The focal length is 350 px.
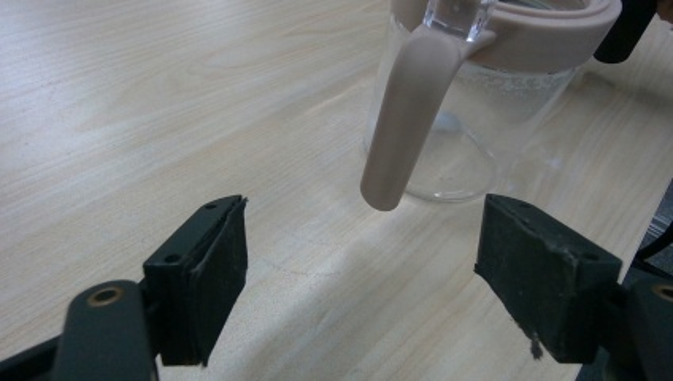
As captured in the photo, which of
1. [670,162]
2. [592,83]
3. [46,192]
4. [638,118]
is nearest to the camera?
[46,192]

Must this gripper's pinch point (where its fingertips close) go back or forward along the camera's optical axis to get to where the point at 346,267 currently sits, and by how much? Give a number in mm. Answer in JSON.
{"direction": "forward", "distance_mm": 37}

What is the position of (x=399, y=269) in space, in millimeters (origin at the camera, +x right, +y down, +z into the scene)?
(28, 35, 152)

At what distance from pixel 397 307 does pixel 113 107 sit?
19.2cm

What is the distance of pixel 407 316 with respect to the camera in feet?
0.455

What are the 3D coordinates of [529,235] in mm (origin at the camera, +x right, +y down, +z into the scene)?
(43, 10, 77)

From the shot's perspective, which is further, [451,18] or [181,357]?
[451,18]

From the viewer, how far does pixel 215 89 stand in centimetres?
21.9

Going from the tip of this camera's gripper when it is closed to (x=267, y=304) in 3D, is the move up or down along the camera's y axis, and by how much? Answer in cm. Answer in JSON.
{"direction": "down", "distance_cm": 3.8}

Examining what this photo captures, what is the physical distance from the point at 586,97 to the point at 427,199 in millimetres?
177

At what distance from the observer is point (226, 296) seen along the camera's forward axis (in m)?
0.084

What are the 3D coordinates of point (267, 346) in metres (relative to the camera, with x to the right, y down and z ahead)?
(-0.026, 0.058, 0.127)

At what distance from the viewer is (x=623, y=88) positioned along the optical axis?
269 mm

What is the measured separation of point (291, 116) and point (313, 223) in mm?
78

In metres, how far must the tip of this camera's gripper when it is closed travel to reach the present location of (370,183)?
0.023

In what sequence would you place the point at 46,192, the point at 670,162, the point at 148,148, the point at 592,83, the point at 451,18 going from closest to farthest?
the point at 451,18
the point at 46,192
the point at 148,148
the point at 670,162
the point at 592,83

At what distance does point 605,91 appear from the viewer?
0.866ft

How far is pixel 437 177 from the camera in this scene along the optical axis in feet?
0.539

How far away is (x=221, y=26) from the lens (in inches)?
10.62

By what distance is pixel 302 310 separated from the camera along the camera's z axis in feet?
0.447

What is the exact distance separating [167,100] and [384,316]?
0.574ft

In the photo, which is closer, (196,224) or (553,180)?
(196,224)

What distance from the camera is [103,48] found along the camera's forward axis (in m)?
0.236

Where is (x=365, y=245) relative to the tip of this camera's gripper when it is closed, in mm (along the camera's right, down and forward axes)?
(4, 18, 45)

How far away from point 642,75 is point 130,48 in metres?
0.401

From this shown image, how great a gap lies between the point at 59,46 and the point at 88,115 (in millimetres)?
82
